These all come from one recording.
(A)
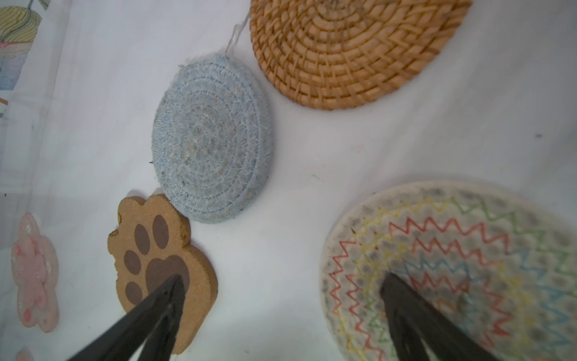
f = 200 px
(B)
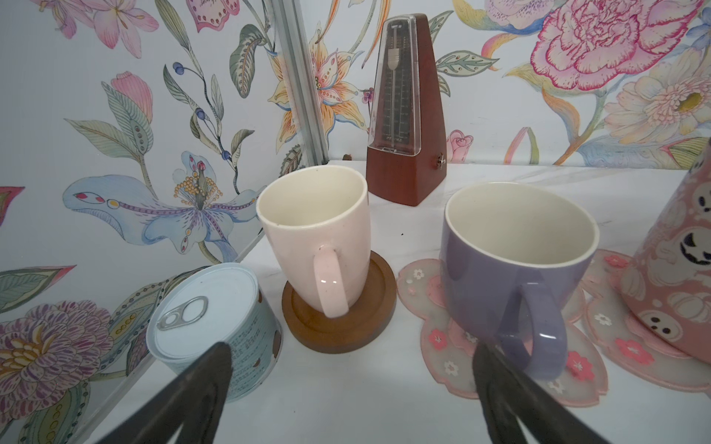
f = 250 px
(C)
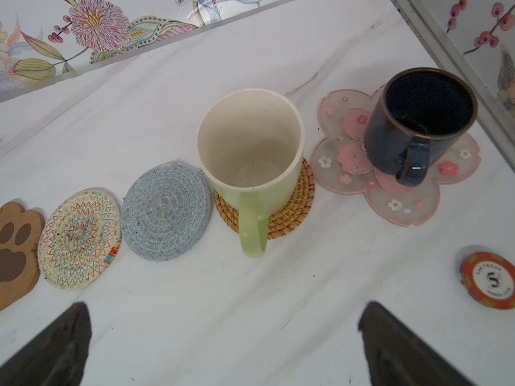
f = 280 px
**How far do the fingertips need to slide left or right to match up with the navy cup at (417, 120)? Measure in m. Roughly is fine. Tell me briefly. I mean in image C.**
I'd say 0.18 m right.

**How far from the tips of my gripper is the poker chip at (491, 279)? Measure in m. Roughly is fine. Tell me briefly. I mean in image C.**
0.25 m from the fingertips.

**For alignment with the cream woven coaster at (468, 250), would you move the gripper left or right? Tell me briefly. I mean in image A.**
The cream woven coaster at (468, 250)? right.

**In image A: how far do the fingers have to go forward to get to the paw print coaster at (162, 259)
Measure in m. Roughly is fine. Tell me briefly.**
I'd say 0.06 m.

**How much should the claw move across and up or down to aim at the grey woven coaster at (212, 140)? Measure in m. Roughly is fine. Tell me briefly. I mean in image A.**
I'd say 0.04 m left and 0.04 m up.

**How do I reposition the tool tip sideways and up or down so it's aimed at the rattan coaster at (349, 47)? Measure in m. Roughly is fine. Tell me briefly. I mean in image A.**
That's 0.04 m right and 0.09 m up.

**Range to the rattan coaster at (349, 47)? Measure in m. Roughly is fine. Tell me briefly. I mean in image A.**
Depth: 0.10 m.

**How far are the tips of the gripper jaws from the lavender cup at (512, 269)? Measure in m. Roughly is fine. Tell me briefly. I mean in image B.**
Around 0.10 m, I'd say.

